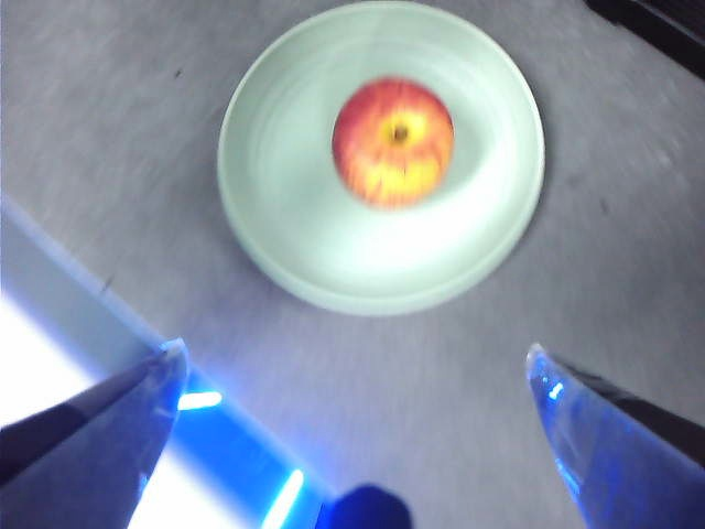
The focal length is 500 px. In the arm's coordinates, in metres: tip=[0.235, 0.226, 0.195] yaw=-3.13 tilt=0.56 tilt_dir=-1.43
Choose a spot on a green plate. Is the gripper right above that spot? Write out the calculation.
Green plate: pixel (348, 256)
Spot straight below the gripper: (381, 355)
Error right in the picture: about -0.022 m
Error up in the picture: about 0.064 m
Picture right, in the arm's axes = (cos(yaw), sin(yaw)) = (cos(-3.13), sin(-3.13)) = (-1.000, -0.012)
Picture up, in the arm's axes = (-sin(yaw), cos(yaw)) = (0.012, -1.000)
Move = error right * picture right + error up * picture up = -0.022 * (-1.000, -0.012) + 0.064 * (0.012, -1.000) = (0.023, -0.064) m
Target = tip + move = (0.235, 0.226) + (0.023, -0.064) = (0.258, 0.162) m
Length of the move = sqrt(0.023^2 + (-0.064)^2) = 0.068 m
Lined up (within 0.02 m)? 0.068 >= 0.02, so no
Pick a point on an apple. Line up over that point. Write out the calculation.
Apple: pixel (392, 131)
Spot straight below the gripper: (381, 355)
Error right in the picture: about 0.007 m
Error up in the picture: about 0.116 m
Picture right, in the arm's axes = (cos(yaw), sin(yaw)) = (cos(-3.13), sin(-3.13)) = (-1.000, -0.012)
Picture up, in the arm's axes = (-sin(yaw), cos(yaw)) = (0.012, -1.000)
Move = error right * picture right + error up * picture up = 0.007 * (-1.000, -0.012) + 0.116 * (0.012, -1.000) = (-0.006, -0.116) m
Target = tip + move = (0.235, 0.226) + (-0.006, -0.116) = (0.229, 0.110) m
Length of the move = sqrt((-0.006)^2 + (-0.116)^2) = 0.116 m
Already lined up (within 0.02 m)? 0.116 >= 0.02, so no
